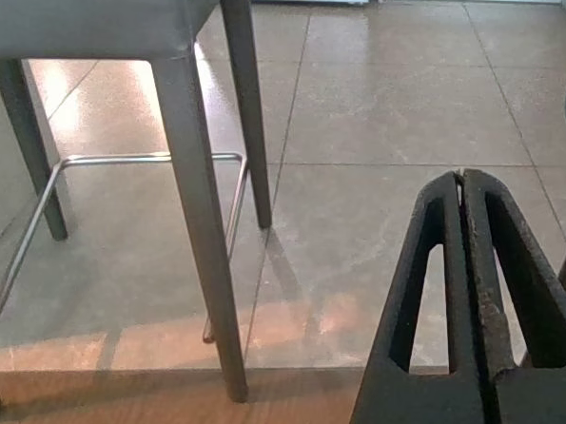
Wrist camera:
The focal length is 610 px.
From where this photo was taken, how far away is the spot at pixel [276, 98] in metres? Number only.
1.80

Which sits further from the lens, the spot at pixel [428, 57] or the spot at pixel [16, 326]?
spot at pixel [428, 57]

I'd like to know the distance between the spot at pixel [513, 22] and the spot at pixel [56, 83]. I need it in metres. Number only.
1.59

When you look at this picture and think about how far things are from the camera, which would you say is nearer, the spot at pixel [163, 366] or the spot at pixel [56, 83]?
spot at pixel [163, 366]

